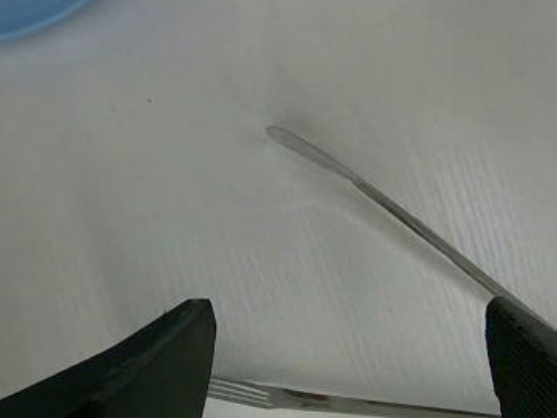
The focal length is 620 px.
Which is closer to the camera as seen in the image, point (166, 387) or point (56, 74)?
point (166, 387)

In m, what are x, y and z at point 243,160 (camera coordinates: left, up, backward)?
(0.017, 0.025, -0.321)

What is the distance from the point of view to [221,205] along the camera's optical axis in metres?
0.319

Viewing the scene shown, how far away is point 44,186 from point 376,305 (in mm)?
176

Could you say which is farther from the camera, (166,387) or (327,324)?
(327,324)

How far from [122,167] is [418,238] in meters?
0.157

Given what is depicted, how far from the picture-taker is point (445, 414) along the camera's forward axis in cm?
32.0

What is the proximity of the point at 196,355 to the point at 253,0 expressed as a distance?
236 mm

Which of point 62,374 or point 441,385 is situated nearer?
point 62,374

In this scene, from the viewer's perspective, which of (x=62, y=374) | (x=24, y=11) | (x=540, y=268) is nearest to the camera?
(x=62, y=374)

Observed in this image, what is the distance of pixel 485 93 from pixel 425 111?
0.119 feet

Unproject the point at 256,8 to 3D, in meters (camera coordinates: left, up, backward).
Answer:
(0.011, 0.104, -0.326)

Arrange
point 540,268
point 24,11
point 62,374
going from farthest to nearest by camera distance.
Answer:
point 540,268 → point 24,11 → point 62,374

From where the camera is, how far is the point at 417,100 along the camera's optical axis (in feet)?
1.084

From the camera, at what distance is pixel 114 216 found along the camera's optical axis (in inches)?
12.39

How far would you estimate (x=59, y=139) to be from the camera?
315 mm

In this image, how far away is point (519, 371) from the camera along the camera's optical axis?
0.114 meters

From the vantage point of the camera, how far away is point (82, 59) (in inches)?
12.51

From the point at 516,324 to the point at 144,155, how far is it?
23.5 cm

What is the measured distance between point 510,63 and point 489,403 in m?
0.189

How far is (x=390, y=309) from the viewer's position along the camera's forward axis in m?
0.323

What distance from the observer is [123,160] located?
1.039 ft

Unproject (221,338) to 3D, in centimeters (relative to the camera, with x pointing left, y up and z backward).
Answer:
(2.8, -6.6, -31.5)
